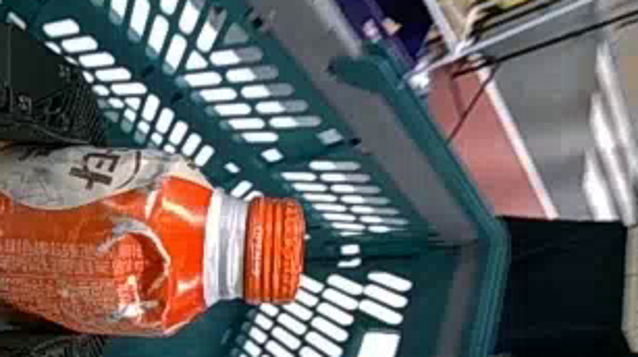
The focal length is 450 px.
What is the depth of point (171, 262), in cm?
14.8
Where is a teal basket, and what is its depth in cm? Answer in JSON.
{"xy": [489, 301], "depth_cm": 28.6}
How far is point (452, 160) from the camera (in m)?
0.27
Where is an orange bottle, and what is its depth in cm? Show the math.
Position in the image: (48, 239)
Opposite edges: (92, 332), (103, 147)
Span in the image = √((103 - 92)² + (332 - 147)²) = 185 px
Physical span ≈ 6.5 cm
Distance from the camera = focal length × physical span / span in the image = 450 × 6.5 / 185 = 15.8 cm
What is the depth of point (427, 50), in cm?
172.9
